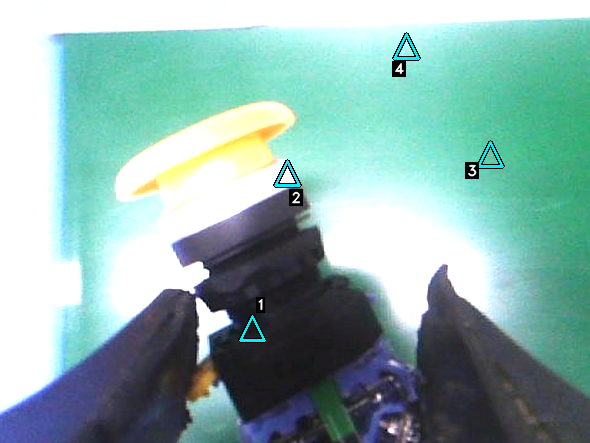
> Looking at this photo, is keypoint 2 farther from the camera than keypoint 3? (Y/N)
N
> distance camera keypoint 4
209 millimeters
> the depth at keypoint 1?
121 millimeters
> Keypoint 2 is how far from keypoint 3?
106 millimeters
